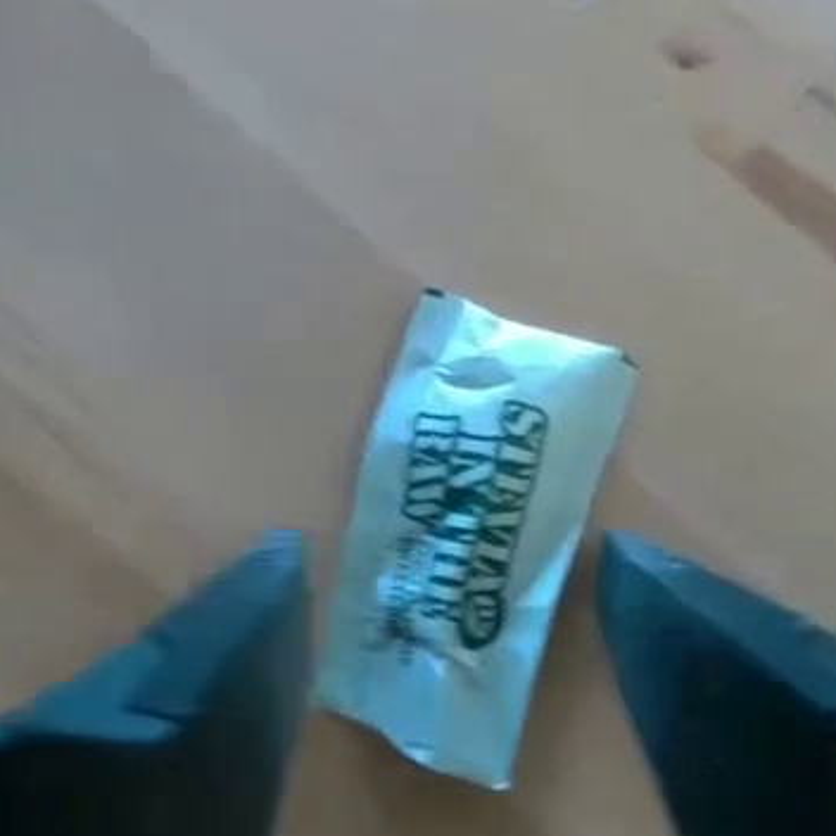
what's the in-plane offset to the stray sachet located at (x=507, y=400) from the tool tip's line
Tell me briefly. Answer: That's 0.3 cm to the right and 2.7 cm up.
